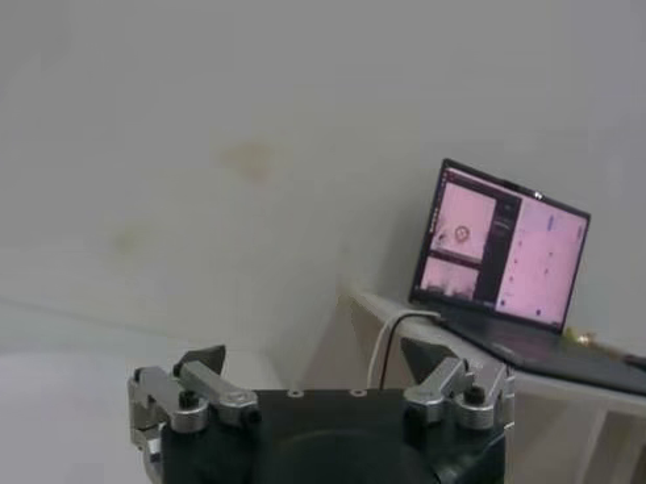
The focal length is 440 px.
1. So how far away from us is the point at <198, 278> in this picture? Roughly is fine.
Approx. 736 mm.
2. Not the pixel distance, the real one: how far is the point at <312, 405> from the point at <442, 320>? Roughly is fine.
Approx. 526 mm.
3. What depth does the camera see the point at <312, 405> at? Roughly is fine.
Approx. 161 mm.
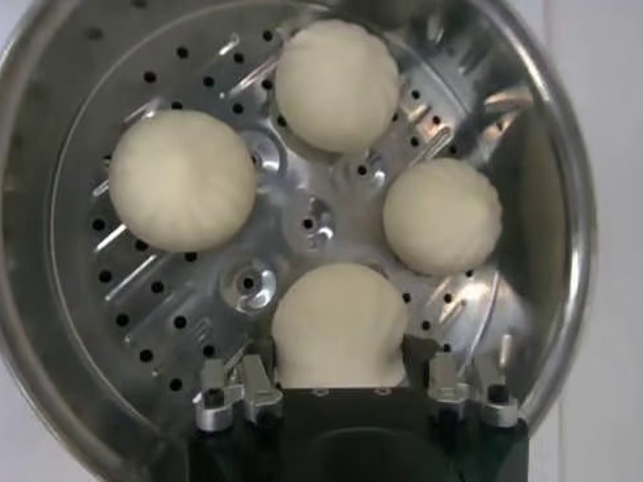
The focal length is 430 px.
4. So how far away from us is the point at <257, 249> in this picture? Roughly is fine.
Approx. 256 mm.
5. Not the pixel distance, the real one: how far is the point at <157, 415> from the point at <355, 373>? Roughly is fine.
Approx. 107 mm.
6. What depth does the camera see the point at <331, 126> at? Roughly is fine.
Approx. 234 mm.
